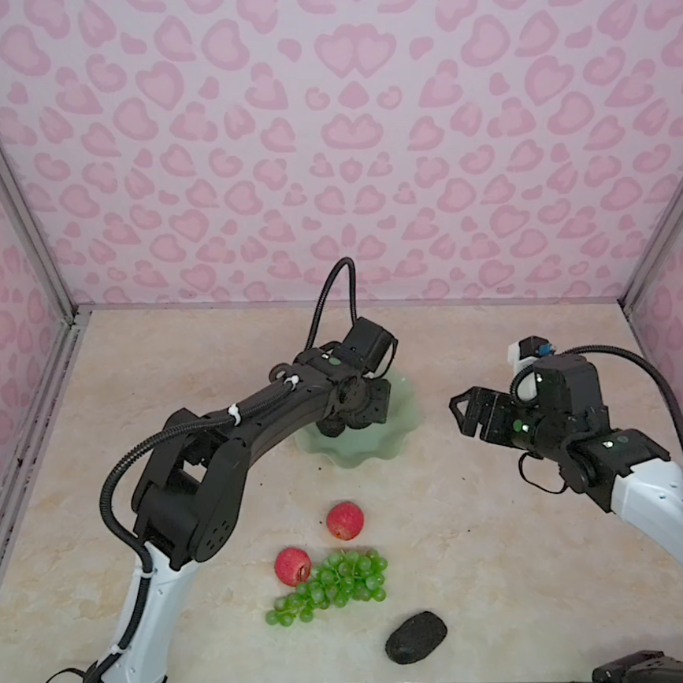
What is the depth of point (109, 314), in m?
1.23
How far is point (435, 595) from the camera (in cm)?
86.1
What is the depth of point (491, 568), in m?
0.88
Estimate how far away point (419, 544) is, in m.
0.91
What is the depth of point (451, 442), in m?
1.02
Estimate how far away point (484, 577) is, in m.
0.88
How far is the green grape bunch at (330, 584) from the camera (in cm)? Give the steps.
Physical size ≈ 16.9 cm
Opposite edges: (273, 601), (387, 567)
Size in the image = √((387 − 273)² + (601 − 567)²) = 119 px
Focal length ≈ 590 px
Depth = focal length × physical size ÷ size in the image = 590 × 16.9 ÷ 119 = 83.8 cm
